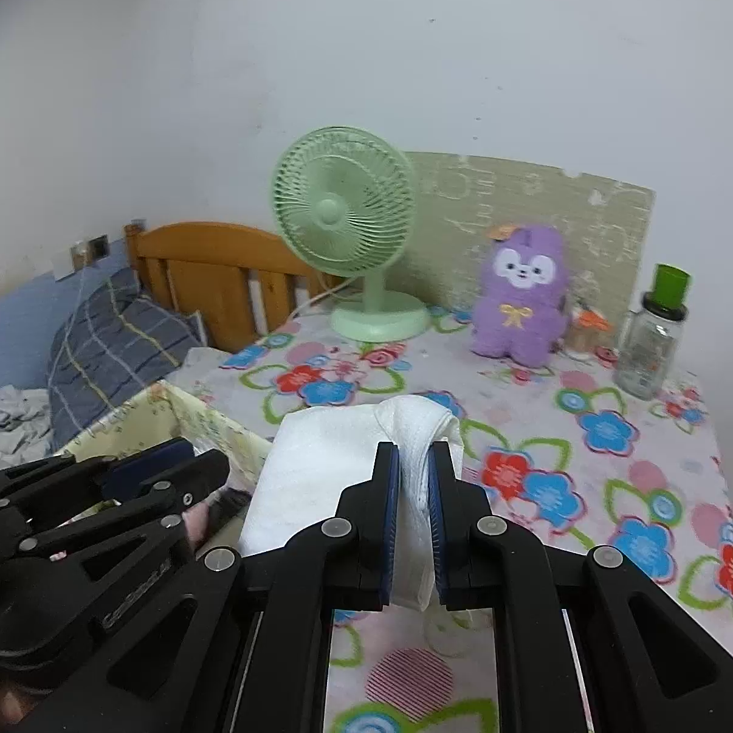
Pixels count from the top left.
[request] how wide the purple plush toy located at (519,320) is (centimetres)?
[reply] 12.7 centimetres
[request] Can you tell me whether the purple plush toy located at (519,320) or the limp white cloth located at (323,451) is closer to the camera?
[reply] The limp white cloth
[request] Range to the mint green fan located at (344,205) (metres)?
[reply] 0.440 metres
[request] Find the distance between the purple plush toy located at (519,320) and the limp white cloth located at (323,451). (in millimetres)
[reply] 426 millimetres
